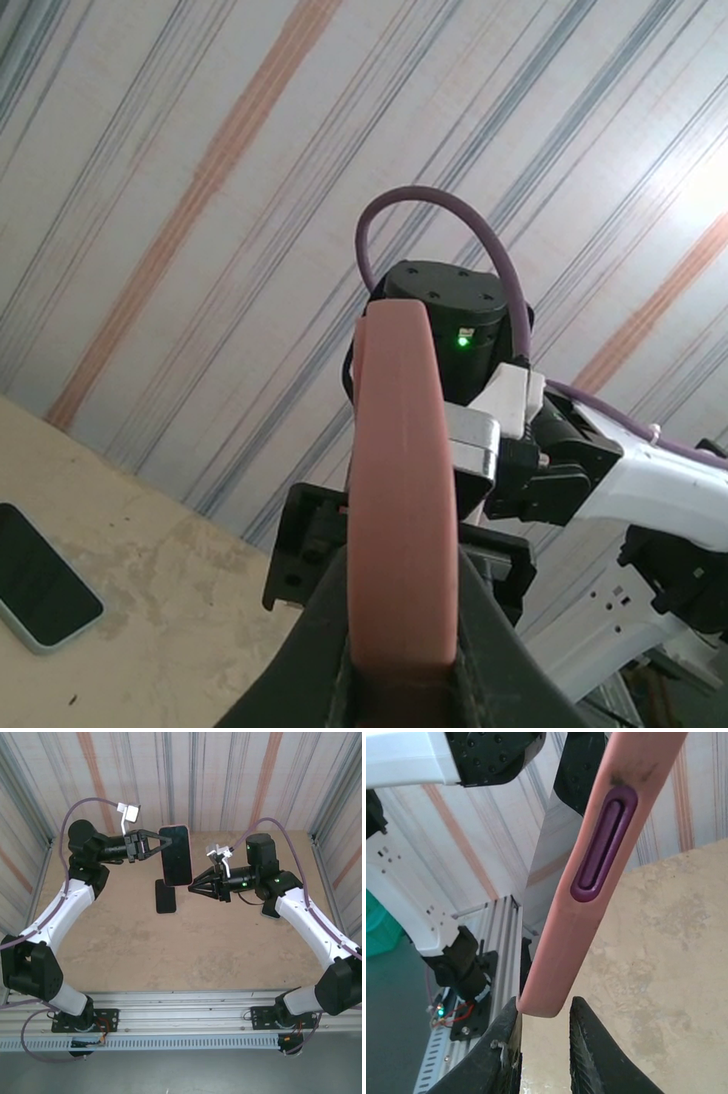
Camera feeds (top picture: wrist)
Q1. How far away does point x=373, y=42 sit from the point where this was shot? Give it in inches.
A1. 25.5 inches

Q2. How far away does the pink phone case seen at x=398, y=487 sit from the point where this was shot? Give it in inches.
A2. 2.7 inches

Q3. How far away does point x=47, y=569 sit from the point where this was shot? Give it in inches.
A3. 21.7 inches

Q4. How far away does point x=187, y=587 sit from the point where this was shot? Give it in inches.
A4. 25.7 inches

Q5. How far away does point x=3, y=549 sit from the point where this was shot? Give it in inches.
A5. 21.3 inches

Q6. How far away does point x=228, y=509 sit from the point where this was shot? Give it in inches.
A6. 32.8 inches

